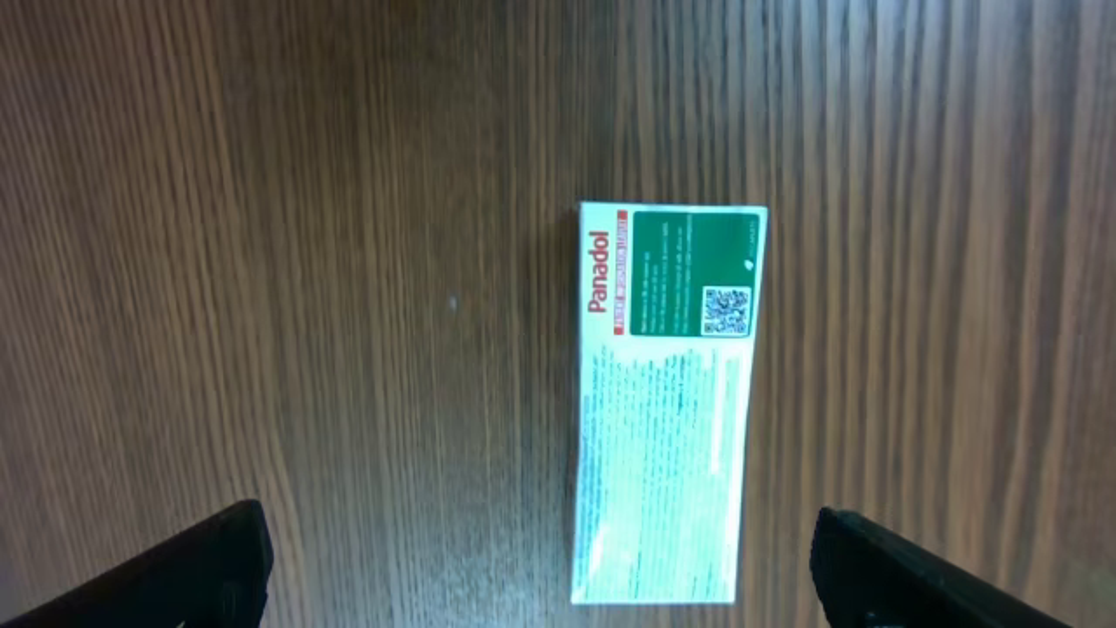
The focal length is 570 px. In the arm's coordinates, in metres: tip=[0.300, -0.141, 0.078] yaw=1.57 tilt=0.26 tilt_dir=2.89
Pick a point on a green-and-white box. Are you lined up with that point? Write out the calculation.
Green-and-white box: at (672, 255)
Going straight down, the gripper lands at: (535, 371)
Error right in the image ~ 0.036 m
Error up in the image ~ 0.039 m
Image right, in the arm's axes = (cos(yaw), sin(yaw)) = (cos(1.57), sin(1.57)) = (0.001, 1.000)
Image up, in the arm's axes = (-sin(yaw), cos(yaw)) = (-1.000, 0.001)
Move = error right * image right + error up * image up = 0.036 * (0.001, 1.000) + 0.039 * (-1.000, 0.001) = (-0.039, 0.036) m
Goal = tip + move = (0.300, -0.141) + (-0.039, 0.036) = (0.261, -0.105) m
Distance to move = sqrt((-0.039)**2 + 0.036**2) = 0.053 m
Lined up (within 0.02 m)? 0.053 >= 0.02, so no
